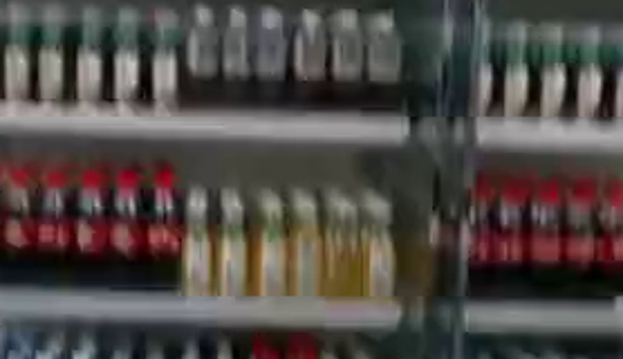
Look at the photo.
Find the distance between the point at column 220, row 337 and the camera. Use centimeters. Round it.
Approximately 163 cm.

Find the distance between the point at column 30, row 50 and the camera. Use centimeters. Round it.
Approximately 137 cm.

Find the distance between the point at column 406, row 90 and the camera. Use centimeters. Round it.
Approximately 151 cm.

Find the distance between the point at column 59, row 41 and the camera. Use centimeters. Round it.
Approximately 139 cm.

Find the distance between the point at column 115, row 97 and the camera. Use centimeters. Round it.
Approximately 141 cm.

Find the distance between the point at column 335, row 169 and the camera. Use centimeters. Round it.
Approximately 180 cm.

